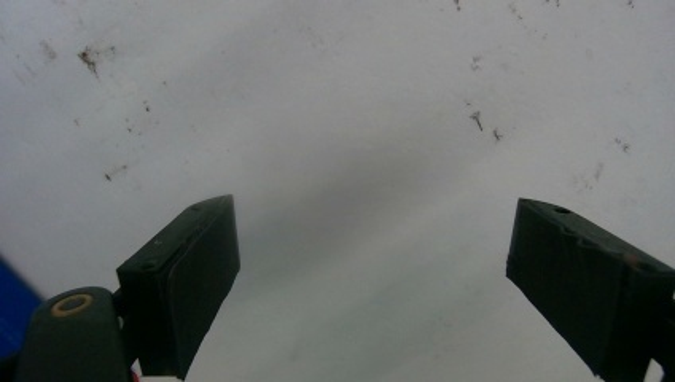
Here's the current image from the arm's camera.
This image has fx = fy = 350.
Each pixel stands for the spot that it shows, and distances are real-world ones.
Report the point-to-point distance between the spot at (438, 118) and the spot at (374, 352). Roughly 106 millimetres.
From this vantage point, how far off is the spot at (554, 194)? Roughly 141 millimetres.
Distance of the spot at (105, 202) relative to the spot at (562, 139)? Roughly 182 millimetres.
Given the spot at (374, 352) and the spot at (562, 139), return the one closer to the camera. The spot at (562, 139).
